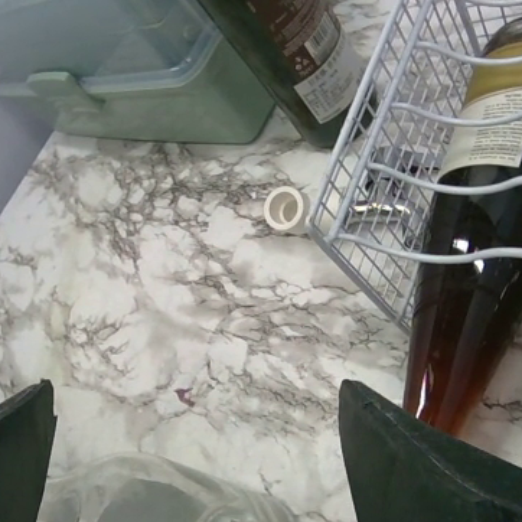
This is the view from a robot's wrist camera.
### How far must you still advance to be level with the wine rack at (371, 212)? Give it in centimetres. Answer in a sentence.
Only counting the approach direction, the wine rack is forward of the fingertip plane by 25.6 centimeters.

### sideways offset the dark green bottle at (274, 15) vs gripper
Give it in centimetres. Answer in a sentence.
With respect to the gripper tips, the lateral displacement of the dark green bottle at (274, 15) is 4.7 centimeters right.

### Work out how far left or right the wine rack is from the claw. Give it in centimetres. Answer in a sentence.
The lateral shift required before the jaws line up with the wine rack is 12.4 centimeters right.

